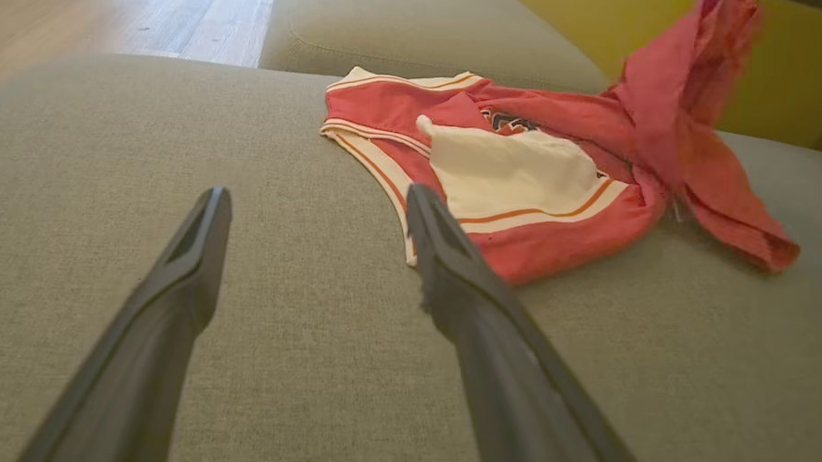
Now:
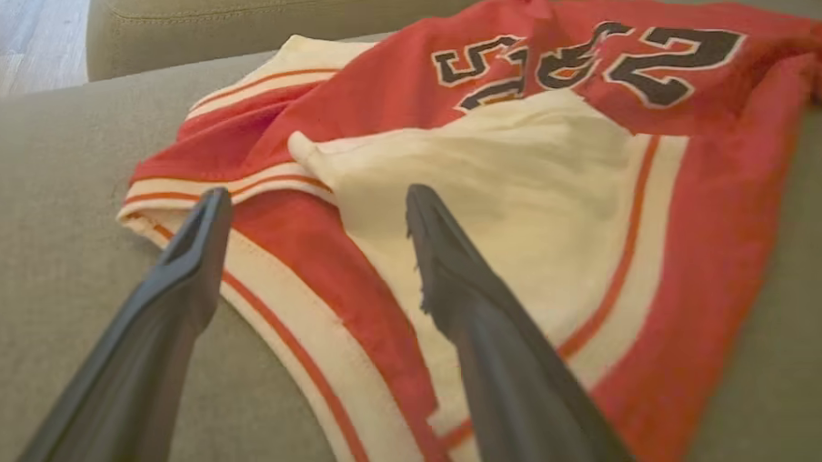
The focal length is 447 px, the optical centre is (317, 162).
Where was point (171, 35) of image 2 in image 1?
[331, 62]
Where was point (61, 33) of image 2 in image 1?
[209, 46]
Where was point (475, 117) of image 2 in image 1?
[525, 131]
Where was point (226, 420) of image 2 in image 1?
[386, 201]
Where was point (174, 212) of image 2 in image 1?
[364, 129]
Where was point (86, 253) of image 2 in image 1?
[318, 135]
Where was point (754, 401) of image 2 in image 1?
[630, 271]
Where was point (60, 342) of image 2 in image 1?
[312, 160]
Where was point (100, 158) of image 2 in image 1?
[318, 103]
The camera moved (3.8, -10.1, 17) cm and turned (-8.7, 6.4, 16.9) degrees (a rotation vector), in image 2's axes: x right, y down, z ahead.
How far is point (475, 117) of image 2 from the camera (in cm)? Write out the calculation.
In image 1: (525, 131)
Lens distortion: small
With the camera's turn undone = (525, 131) rotated by (8.7, -6.4, -16.9) degrees = (446, 13)
Shift in y = 13 − 117 = -104 px
Pixels from centre = 13 − 162 = -149 px
Depth = (focal length × move down − pixels from centre × move ahead) / shift = (447 × (-10.1) − (-149) × 17) / (-104) = (-4514.7 − (-2533)) / (-104) = -1981.7 / (-104) = 19.1 cm
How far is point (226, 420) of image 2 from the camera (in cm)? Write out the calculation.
In image 1: (386, 201)
Lens distortion: small
With the camera's turn undone = (386, 201) rotated by (8.7, -6.4, -16.9) degrees = (335, 120)
Shift in y = 120 − 420 = -300 px
Pixels from centre = 120 − 162 = -42 px
Depth = (focal length × move down − pixels from centre × move ahead) / shift = (447 × (-10.1) − (-42) × 17) / (-300) = (-4514.7 − (-714)) / (-300) = -3800.7 / (-300) = 12.7 cm
